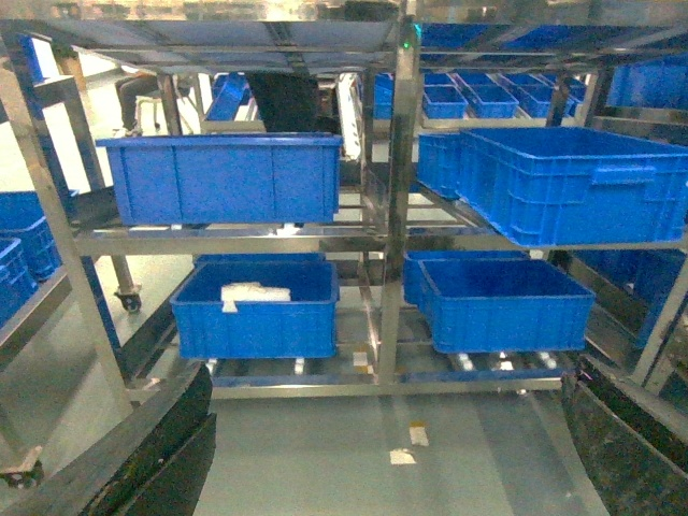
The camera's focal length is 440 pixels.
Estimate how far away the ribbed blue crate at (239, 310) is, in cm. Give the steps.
Physical span ≈ 40.9 cm
Opposite edges: (173, 311), (334, 309)
Span in the image = √((334 − 173)² + (311 − 309)²) = 161 px
Distance = focal length × physical span / span in the image = 440 × 40.9 / 161 = 111.8 cm
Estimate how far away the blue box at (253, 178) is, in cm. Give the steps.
Physical span ≈ 45.0 cm
Opposite edges: (114, 180), (337, 177)
Span in the image = √((337 − 114)² + (180 − 177)²) = 223 px
Distance = focal length × physical span / span in the image = 440 × 45.0 / 223 = 88.8 cm
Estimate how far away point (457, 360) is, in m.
1.203
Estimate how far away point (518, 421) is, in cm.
132.6
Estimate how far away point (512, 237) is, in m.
0.817
